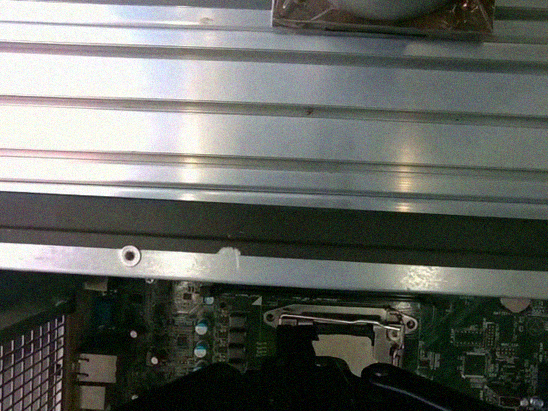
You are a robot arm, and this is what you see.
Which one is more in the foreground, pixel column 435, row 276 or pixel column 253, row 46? Pixel column 435, row 276, I think.
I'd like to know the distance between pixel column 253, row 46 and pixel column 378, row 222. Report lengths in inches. They're about 8.6 inches apart.
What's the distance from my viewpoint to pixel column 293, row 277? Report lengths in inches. Maybe 3.1 inches.
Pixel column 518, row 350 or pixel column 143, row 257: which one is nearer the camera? The closer one is pixel column 143, row 257.
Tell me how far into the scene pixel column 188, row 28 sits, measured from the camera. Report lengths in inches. Roughly 9.9 inches from the viewpoint.
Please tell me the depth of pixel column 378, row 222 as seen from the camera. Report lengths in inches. 3.0 inches from the camera.
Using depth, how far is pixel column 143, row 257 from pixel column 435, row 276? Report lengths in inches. The distance is about 2.7 inches.
